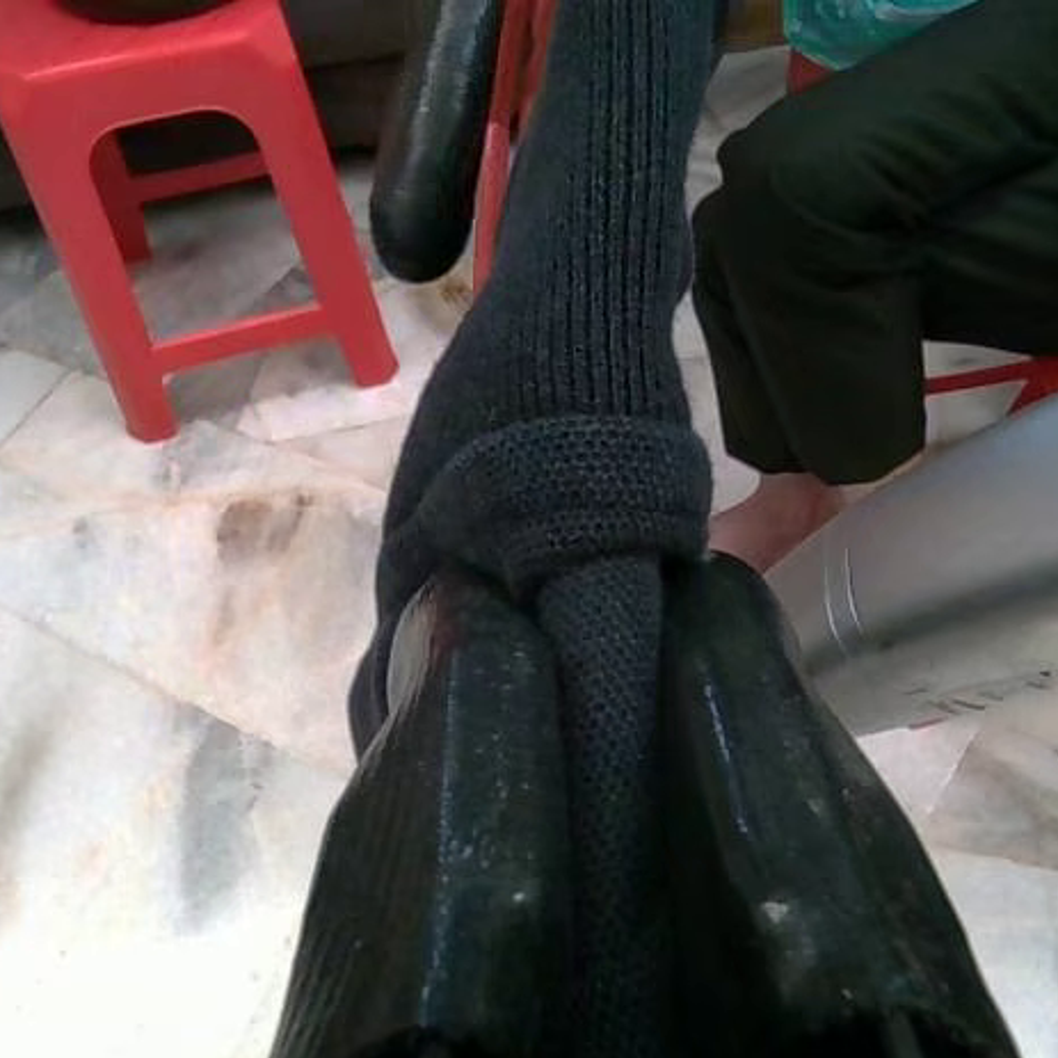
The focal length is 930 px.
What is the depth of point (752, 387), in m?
0.750
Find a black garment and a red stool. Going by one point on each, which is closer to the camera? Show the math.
Black garment: pixel (1015, 181), depth ≈ 54.8 cm
Red stool: pixel (69, 81), depth ≈ 84.8 cm
Comparison: 54.8 < 84.8
Closer: black garment
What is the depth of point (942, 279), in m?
0.585
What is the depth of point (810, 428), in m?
0.688
